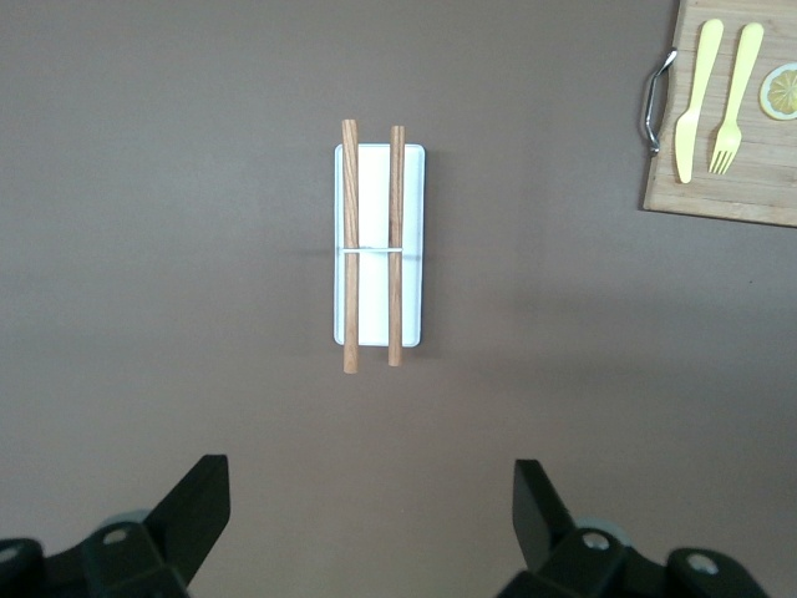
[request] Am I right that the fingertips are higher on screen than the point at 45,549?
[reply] Yes.
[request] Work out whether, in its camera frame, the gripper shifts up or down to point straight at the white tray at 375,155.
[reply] Shift up, then it points at the white tray at 375,155.
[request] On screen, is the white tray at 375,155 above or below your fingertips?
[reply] The white tray at 375,155 appears above the fingertips in the photo.
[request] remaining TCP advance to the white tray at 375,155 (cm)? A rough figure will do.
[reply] The white tray at 375,155: 40 centimeters.
